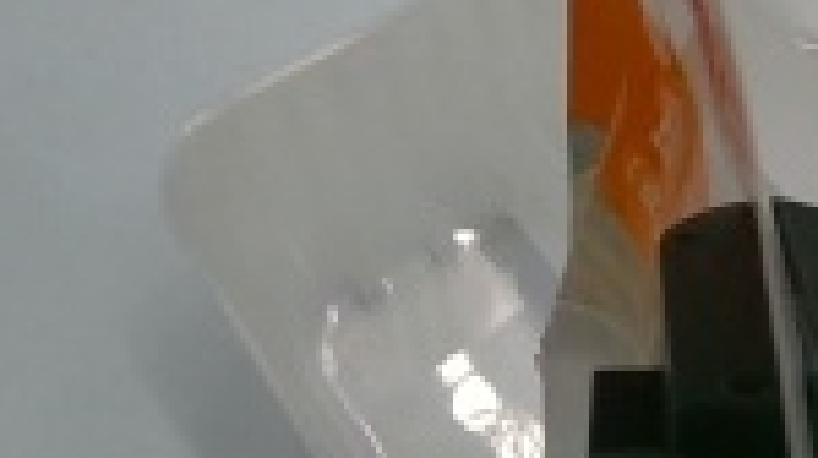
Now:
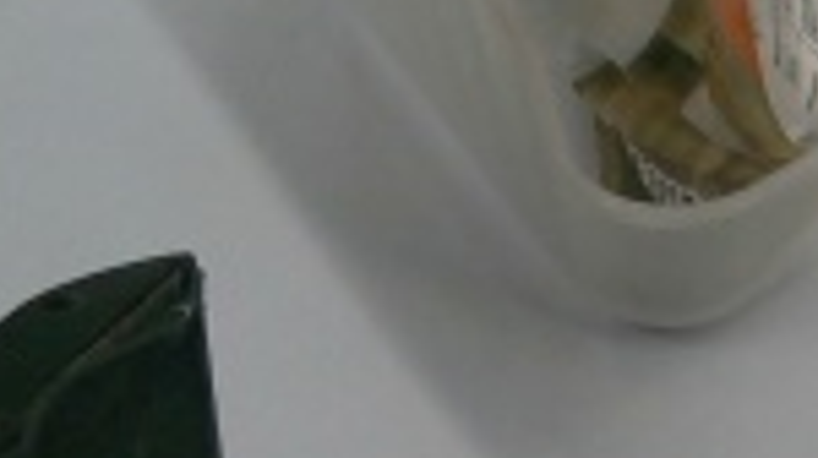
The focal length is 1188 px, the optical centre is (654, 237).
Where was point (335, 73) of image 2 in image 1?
[290, 439]
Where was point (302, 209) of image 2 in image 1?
out of view
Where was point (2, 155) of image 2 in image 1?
out of view
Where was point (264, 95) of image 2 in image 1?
out of view
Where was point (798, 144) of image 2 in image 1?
out of view
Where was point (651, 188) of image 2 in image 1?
out of view
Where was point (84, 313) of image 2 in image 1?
on the gripper
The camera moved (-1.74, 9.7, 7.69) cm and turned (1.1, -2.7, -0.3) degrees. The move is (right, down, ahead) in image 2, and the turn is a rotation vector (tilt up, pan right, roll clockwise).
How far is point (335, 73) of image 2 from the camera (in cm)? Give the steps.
Same point in image 1: (290, 439)
Lens distortion: small
With the camera's turn undone = (290, 439) rotated by (-1.1, 2.7, 0.3) degrees = (348, 458)
Disparity in y = 458 - 73 = 385 px
Pixels from centre = 458 - 237 = 221 px
Depth = (focal length * move down - pixels from centre * move ahead) / disparity = (1188 * 9.7 - 221 * 7.69) / 385 = (11523.6 - 1699.49) / 385 = 9824.11 / 385 = 25.5 cm
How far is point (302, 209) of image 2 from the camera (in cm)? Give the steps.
Same point in image 1: out of view, so can't triangulate
Depth ~ 23.4 cm
